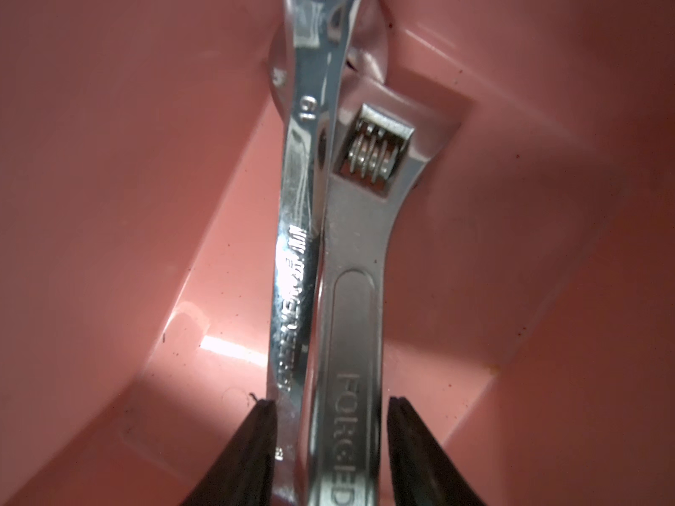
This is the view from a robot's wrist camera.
sideways offset the combination wrench at 298,245 vs gripper
1.1 centimetres to the left

How far past the fingertips, in the pointing direction, is the combination wrench at 298,245?
1.5 centimetres

What distance along the pointing axis separates the jaws from the adjustable wrench at 355,328?
0.6 centimetres

